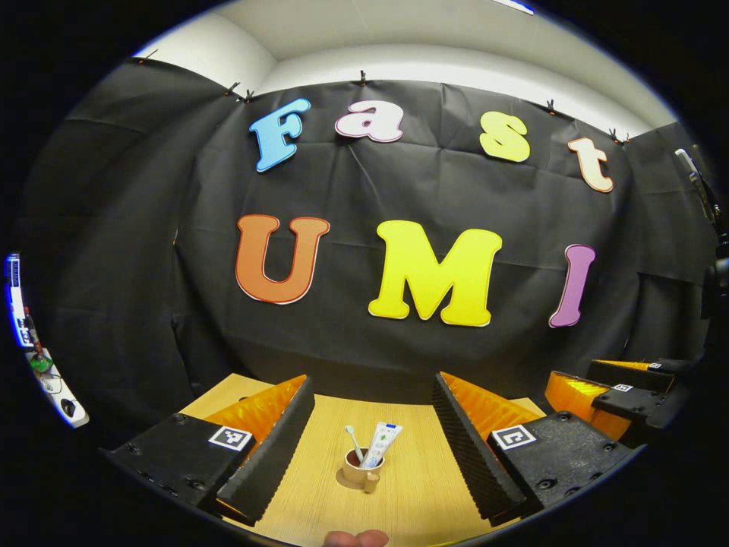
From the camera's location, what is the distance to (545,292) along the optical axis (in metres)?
0.547

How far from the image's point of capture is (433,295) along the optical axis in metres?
0.603

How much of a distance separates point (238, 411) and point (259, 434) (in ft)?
0.075

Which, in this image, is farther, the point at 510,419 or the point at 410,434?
the point at 410,434

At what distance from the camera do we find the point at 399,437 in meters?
0.468

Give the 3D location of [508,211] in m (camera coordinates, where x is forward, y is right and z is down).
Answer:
(0.567, 0.393, -0.199)

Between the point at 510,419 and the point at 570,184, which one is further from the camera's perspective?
the point at 570,184

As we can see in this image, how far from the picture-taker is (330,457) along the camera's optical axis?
38.2 centimetres

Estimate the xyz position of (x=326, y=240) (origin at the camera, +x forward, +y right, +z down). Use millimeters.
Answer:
(633, -100, -99)

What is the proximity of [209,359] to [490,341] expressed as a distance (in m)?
0.899

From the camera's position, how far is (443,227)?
594 millimetres

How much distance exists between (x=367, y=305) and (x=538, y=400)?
2.373 ft

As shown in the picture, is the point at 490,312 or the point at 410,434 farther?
the point at 490,312

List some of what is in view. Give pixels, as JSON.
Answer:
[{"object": "coaster", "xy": [348, 483]}, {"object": "toothpaste", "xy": [381, 442]}, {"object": "wooden desk", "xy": [418, 494]}]

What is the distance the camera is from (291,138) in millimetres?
635

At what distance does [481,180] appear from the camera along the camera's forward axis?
580mm

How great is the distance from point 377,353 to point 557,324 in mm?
548

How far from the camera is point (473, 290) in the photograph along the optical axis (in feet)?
1.924
